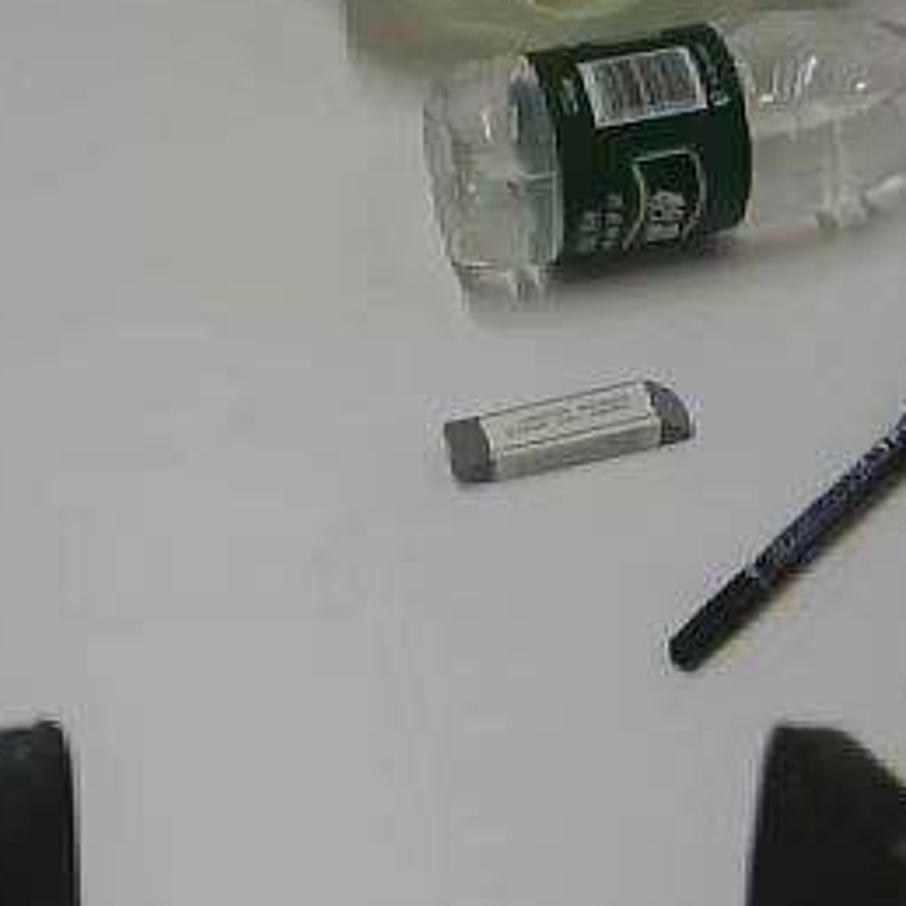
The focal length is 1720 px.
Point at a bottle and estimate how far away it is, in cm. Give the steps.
Pixel: (774, 120)
Endpoints: (726, 23), (754, 235)
Apparent size = √((754 − 726)² + (235 − 23)²) = 214 px
True size ≈ 6.1 cm
Depth = focal length × true size ÷ apparent size = 1720 × 6.1 ÷ 214 = 49.0 cm
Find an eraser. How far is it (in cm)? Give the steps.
Pixel: (620, 418)
Endpoints: (448, 456), (681, 406)
Apparent size = √((681 − 448)² + (456 − 406)²) = 238 px
True size ≈ 6.4 cm
Depth = focal length × true size ÷ apparent size = 1720 × 6.4 ÷ 238 = 46.3 cm
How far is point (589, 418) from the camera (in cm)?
44.9
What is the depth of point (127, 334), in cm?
48.7
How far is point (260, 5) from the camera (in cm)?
58.4
